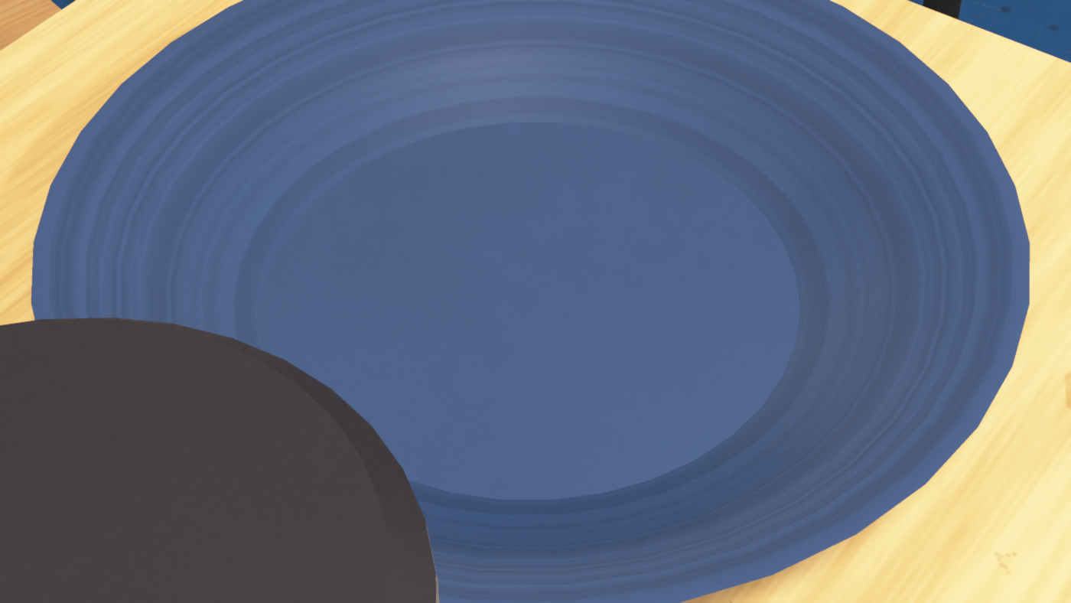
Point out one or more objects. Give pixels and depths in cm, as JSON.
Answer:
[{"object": "plate", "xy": [574, 265], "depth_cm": 34.6}]

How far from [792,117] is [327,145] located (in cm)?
9.0

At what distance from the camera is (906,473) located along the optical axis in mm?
285

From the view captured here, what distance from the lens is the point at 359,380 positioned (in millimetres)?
326

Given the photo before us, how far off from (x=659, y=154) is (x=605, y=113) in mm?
15

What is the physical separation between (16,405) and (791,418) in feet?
0.54

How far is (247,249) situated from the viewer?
0.35 meters

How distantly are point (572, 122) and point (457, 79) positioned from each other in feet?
0.08

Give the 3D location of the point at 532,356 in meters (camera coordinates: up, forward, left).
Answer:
(-0.010, 0.329, 0.001)

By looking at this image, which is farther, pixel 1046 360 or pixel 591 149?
pixel 591 149

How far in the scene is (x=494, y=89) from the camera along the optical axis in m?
0.38

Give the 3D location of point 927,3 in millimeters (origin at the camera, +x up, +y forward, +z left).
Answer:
(225, 1421, -296)

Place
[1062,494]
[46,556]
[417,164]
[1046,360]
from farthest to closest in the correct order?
[417,164] > [1046,360] > [1062,494] > [46,556]

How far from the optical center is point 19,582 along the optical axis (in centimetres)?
16.5

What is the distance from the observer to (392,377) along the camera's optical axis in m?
0.33

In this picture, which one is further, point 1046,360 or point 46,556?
point 1046,360

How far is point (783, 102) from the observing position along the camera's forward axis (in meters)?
0.36

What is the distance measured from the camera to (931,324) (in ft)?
1.04
